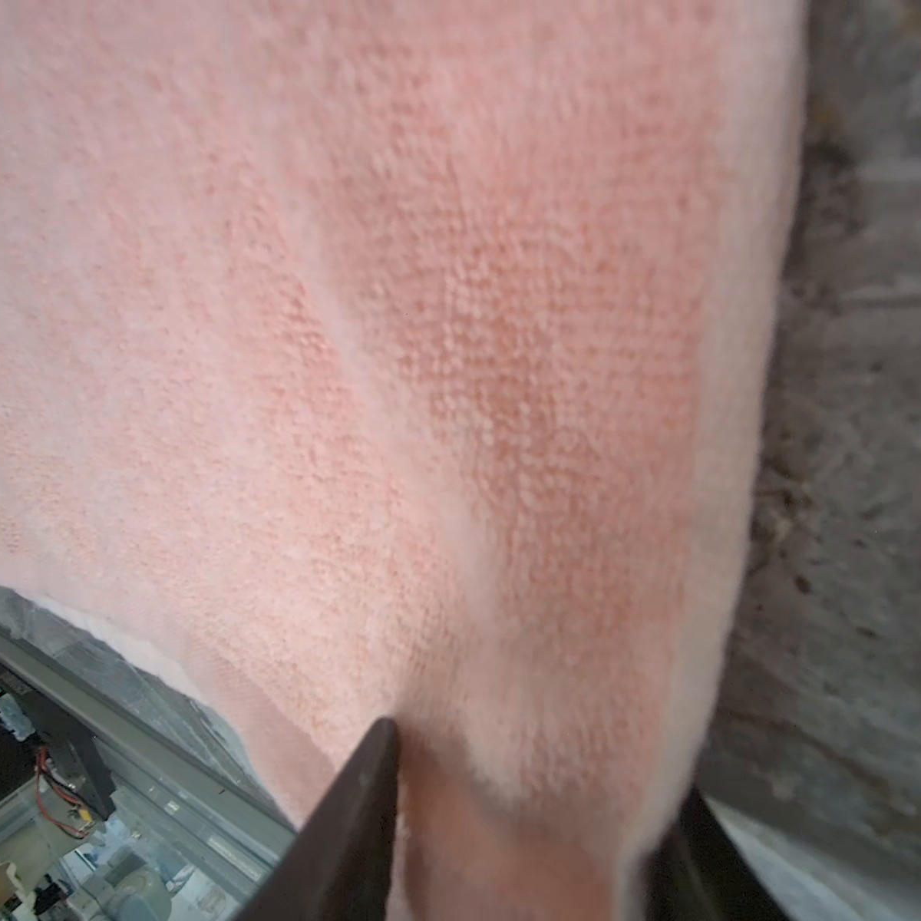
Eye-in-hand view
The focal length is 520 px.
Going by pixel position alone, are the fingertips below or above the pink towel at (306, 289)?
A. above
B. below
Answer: B
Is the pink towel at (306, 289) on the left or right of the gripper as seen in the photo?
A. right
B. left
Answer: B
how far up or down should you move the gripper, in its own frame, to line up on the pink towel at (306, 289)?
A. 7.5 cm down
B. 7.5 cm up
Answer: B
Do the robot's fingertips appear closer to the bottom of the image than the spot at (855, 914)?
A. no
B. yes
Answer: A
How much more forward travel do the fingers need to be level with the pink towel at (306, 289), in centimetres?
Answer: 0.8 cm.
